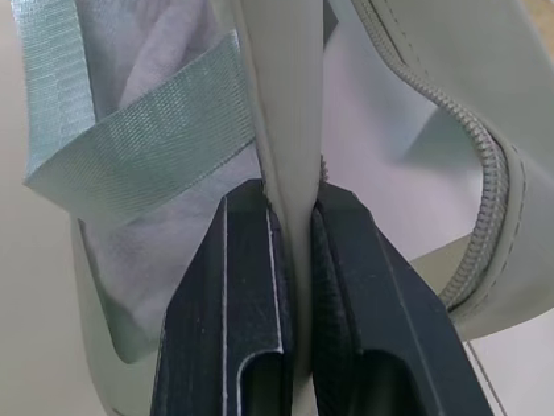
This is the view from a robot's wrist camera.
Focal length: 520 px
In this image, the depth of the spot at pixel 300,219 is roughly 7.7 cm.
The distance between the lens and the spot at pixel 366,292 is 6.5 cm.
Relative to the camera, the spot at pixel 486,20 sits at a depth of 11.5 cm.
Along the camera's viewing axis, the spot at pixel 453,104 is 10.6 cm out.
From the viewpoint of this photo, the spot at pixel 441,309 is 6.6 cm away.
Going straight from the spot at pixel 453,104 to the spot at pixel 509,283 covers 3.6 cm.
